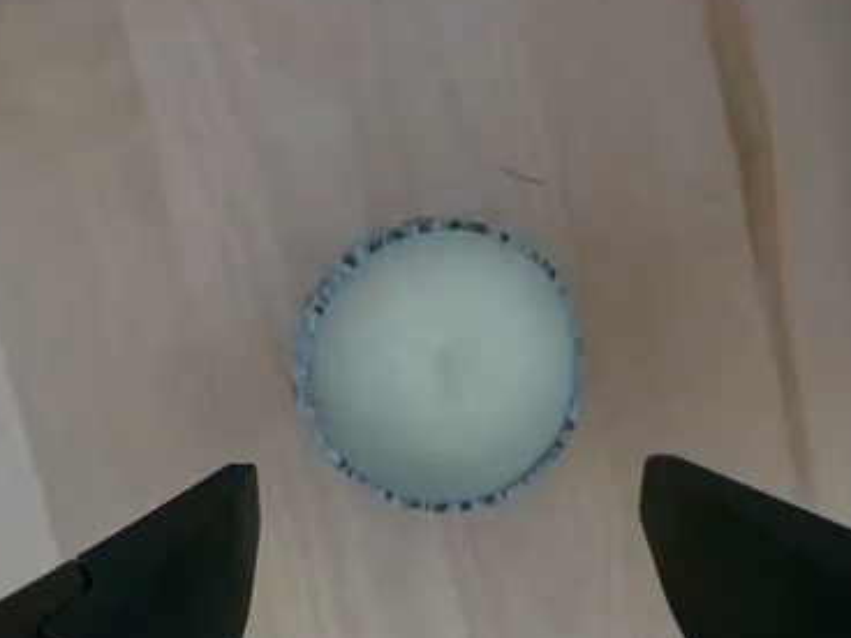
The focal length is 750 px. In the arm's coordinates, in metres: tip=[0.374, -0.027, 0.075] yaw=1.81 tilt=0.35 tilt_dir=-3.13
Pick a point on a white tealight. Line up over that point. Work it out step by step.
White tealight: pixel (445, 345)
Where the gripper would land: (406, 443)
Error right in the picture ~ 0.008 m
Error up in the picture ~ 0.021 m
Picture right, in the arm's axes = (cos(yaw), sin(yaw)) = (cos(1.81), sin(1.81)) = (-0.237, 0.972)
Picture up, in the arm's axes = (-sin(yaw), cos(yaw)) = (-0.972, -0.237)
Move = error right * picture right + error up * picture up = 0.008 * (-0.237, 0.972) + 0.021 * (-0.972, -0.237) = (-0.022, 0.003) m
New position = tip + move = (0.374, -0.027) + (-0.022, 0.003) = (0.352, -0.024) m
Length of the move = sqrt((-0.022)**2 + 0.003**2) = 0.022 m
Lined up before moving (within 0.02 m)? 0.022 >= 0.02, so no
